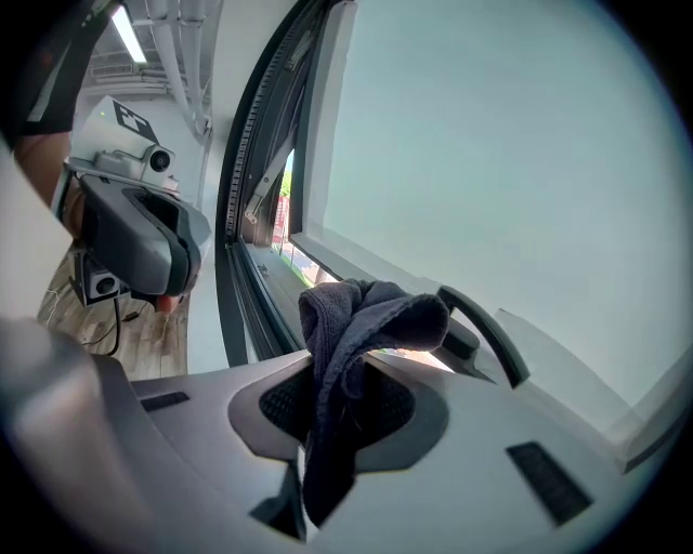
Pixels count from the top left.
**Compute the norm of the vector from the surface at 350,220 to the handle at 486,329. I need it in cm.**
26.7

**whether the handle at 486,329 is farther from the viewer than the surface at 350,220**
Nope.

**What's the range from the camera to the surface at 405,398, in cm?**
6.1

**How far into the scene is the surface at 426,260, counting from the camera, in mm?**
205

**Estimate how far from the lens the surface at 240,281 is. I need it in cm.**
21.9

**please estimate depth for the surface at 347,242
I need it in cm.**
32.0

